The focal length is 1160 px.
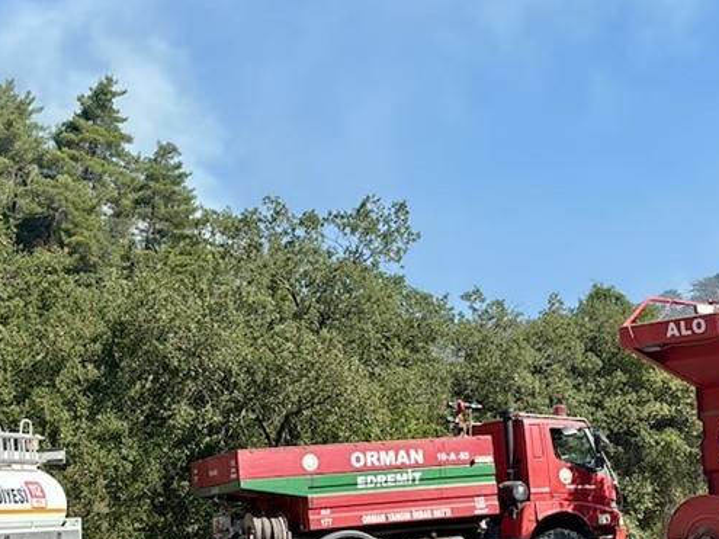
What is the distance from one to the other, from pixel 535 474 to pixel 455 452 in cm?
148

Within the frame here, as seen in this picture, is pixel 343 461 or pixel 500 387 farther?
pixel 500 387

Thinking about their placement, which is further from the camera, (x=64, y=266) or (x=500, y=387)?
(x=64, y=266)

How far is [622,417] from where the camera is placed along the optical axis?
39807 millimetres

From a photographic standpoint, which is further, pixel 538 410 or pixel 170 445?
pixel 538 410

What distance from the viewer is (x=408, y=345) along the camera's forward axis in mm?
38457

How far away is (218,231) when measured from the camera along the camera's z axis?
118 feet

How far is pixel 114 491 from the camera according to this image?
73.8 ft

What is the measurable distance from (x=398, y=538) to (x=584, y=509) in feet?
10.6

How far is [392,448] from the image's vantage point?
676 inches

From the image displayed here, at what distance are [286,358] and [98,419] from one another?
13.0 feet

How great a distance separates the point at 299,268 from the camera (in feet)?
114

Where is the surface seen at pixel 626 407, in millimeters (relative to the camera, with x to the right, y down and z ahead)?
(9249, 4777, 39901)

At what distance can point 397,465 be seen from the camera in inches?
673

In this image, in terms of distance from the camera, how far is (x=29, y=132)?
259 ft

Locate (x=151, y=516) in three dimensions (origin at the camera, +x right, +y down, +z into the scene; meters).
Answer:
(-4.03, 4.80, 22.56)

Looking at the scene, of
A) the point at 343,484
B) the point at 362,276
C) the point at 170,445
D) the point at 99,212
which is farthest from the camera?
the point at 99,212

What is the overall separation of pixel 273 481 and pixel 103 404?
28.4ft

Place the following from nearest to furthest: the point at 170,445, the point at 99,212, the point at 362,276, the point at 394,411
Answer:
the point at 170,445
the point at 394,411
the point at 362,276
the point at 99,212

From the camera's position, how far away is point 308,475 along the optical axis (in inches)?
647

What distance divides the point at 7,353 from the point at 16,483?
24.6 ft

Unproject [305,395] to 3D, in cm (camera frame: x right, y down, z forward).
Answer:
(-110, 260, 2386)

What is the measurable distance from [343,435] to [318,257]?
11612 millimetres
